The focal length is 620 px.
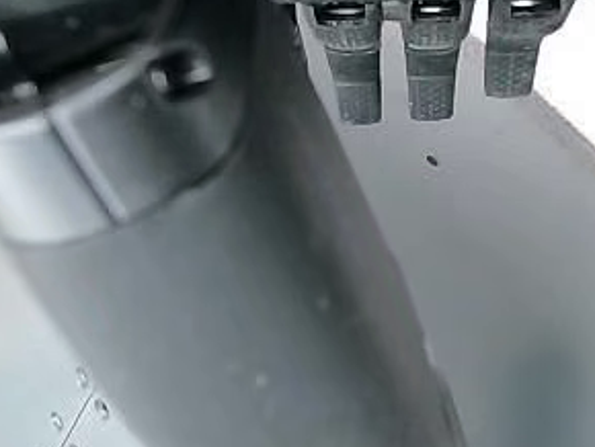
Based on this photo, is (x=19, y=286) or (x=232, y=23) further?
(x=19, y=286)

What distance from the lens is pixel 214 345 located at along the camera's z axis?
0.214 ft

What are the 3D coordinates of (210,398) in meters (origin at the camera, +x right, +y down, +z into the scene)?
(-0.009, 0.019, 0.068)

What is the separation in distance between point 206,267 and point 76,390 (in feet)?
0.936

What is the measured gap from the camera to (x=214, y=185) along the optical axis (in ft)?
0.194

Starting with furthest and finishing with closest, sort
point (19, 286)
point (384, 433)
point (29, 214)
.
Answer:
point (19, 286), point (384, 433), point (29, 214)

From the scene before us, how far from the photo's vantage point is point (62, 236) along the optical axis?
0.058m

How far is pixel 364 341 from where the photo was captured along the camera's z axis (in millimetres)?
75

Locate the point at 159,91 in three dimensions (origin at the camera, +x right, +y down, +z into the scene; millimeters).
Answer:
(-12, -11, 53)

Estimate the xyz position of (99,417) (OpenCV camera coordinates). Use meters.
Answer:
(-0.094, 0.093, 0.312)

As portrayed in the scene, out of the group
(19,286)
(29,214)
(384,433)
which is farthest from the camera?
(19,286)

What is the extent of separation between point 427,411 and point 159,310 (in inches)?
1.75

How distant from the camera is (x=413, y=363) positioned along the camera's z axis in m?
0.084

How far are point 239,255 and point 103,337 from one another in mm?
16

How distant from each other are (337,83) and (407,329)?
9.4cm

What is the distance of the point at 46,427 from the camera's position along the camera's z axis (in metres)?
0.354

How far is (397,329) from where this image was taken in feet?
0.265

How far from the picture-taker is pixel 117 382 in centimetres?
6.7

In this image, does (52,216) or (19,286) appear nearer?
(52,216)

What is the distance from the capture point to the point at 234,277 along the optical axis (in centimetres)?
6.3

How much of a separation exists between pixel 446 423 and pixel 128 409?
0.048m

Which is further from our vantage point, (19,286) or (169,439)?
(19,286)

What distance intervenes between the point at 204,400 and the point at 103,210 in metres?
0.024
